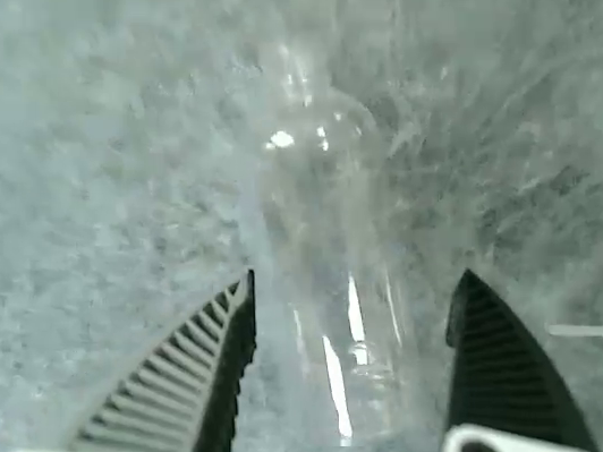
distance from pixel (525, 86) to the bottle at (329, 298) is roughly 9cm
From the viewpoint of this photo, the bottle at (329, 298) is 17cm away.
distance from pixel (277, 116) to pixel (338, 195) is roughly 3cm
Taking depth into account, pixel (121, 159) and pixel (281, 397) are 10cm apart.
In this image, the depth of pixel (331, 20) is roughly 16cm.
